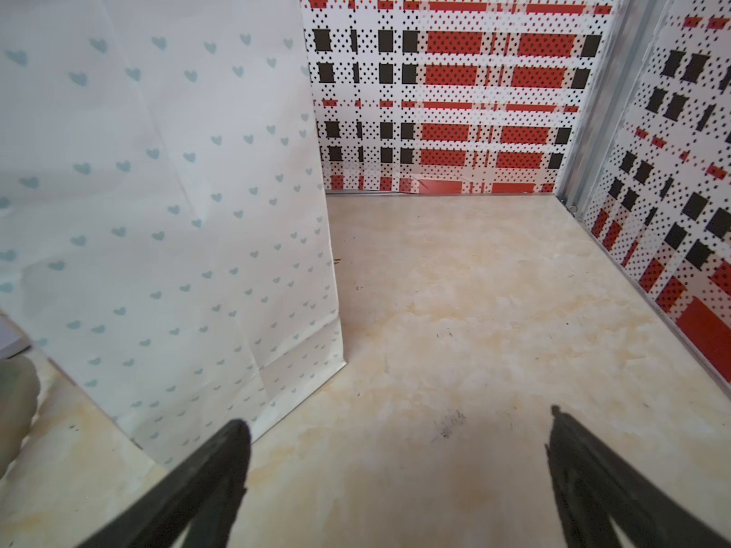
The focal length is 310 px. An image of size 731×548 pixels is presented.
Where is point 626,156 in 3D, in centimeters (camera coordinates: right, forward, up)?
(33.6, 35.7, 14.2)

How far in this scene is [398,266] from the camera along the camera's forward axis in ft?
1.050

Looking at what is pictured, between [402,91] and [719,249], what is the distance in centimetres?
38.5

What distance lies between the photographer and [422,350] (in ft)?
0.797

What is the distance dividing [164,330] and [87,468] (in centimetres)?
14.0

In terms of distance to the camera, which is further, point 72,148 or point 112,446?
point 112,446

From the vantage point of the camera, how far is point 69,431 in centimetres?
22.2

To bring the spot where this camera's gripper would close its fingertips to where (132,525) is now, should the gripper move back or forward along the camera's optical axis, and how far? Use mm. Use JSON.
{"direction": "back", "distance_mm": 27}

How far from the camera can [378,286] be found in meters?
0.300

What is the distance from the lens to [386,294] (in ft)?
0.959

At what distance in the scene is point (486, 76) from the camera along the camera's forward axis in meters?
0.383

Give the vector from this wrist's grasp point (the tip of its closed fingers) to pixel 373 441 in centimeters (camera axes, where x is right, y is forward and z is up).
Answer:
(-0.3, 10.2, -5.1)

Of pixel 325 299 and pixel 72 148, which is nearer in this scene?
pixel 72 148

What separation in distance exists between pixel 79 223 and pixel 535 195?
0.465m

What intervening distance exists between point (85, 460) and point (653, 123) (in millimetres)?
576

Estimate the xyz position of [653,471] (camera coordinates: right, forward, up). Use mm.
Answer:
(171, 166, -111)

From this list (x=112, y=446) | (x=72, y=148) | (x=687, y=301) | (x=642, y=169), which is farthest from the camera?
(x=642, y=169)

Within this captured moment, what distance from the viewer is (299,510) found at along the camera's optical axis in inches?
6.88

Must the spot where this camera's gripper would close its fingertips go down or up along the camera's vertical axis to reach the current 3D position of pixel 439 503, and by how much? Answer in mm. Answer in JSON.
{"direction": "down", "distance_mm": 71}

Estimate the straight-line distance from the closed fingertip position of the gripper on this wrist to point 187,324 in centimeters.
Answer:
9.8

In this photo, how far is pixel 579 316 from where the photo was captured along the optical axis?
25.4cm

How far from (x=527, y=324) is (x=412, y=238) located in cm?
15.6

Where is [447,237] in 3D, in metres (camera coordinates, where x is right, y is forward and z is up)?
(0.098, 0.354, 0.040)

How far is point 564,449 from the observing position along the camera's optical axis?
77 mm

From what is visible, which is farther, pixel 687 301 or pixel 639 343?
pixel 687 301

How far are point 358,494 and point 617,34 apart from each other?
20.17 inches

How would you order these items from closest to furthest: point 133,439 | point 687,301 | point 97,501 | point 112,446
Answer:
point 133,439, point 97,501, point 112,446, point 687,301
